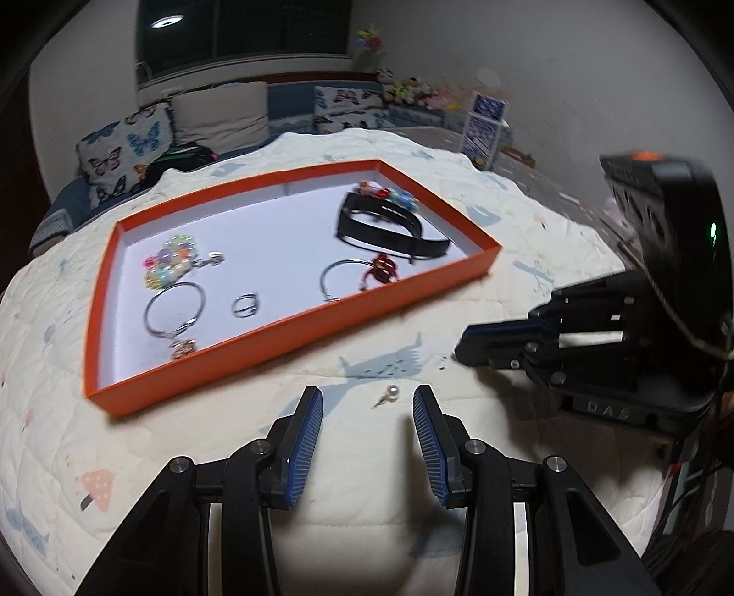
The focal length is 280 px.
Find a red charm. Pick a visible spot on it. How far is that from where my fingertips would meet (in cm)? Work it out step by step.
Where the fingertips would meet: pixel (367, 392), depth ≈ 13.1 cm
Red charm: pixel (383, 270), depth ≈ 20.0 cm
Ahead = object depth − fingertip depth = 20.0 − 13.1 = 6.9 cm
Right of the fingertips ≈ 1.1 cm
Down from the fingertips ≈ -7.0 cm
Straight-line distance = √(ahead² + right² + down²) = √(6.9² + 1.1² + (-7.0)²) = 9.9 cm
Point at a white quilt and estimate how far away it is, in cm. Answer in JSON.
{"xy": [368, 528], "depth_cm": 10.0}
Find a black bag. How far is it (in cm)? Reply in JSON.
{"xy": [184, 158], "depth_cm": 97.1}
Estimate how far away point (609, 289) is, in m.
0.123
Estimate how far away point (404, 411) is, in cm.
14.1
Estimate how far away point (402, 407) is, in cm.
14.2
